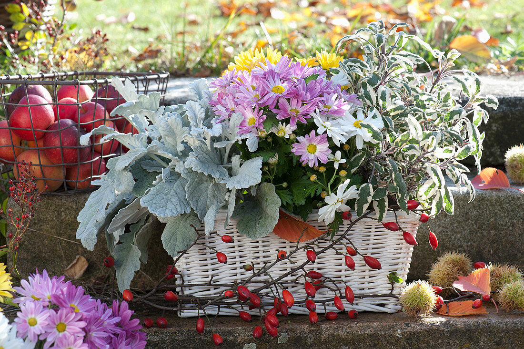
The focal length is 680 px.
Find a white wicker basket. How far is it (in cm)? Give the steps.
Position in the image: (323, 264)
Endpoints: (181, 272), (409, 260)
Span in pixels = sqrt((409 - 181)^2 + (272 - 260)^2) = 228 px
Real span: about 33.0 cm
Depth = focal length * real span / span in pixels = 680 * 33.0 / 228 = 98.4 cm
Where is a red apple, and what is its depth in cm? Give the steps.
Position in the image: (41, 169)
Endpoints: (20, 153), (61, 185)
Span in pixels = sqrt((61 - 20)^2 + (185 - 153)^2) = 52 px
Real span: about 8.3 cm
Depth = focal length * real span / span in pixels = 680 * 8.3 / 52 = 108.5 cm
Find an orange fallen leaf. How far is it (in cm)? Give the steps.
Position in the image: (295, 229)
Endpoints: (277, 223), (319, 235)
Span in pixels = sqrt((319 - 277)^2 + (235 - 223)^2) = 44 px
Real span: about 6.2 cm
Depth = focal length * real span / span in pixels = 680 * 6.2 / 44 = 95.8 cm
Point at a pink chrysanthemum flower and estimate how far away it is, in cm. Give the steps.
Position in the image: (38, 288)
Endpoints: (13, 300), (63, 281)
Span in pixels = sqrt((63 - 13)^2 + (300 - 281)^2) = 53 px
Real span: about 6.6 cm
Depth = focal length * real span / span in pixels = 680 * 6.6 / 53 = 84.7 cm
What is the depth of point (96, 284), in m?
1.11
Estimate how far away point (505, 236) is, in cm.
114.8
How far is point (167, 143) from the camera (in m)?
0.95
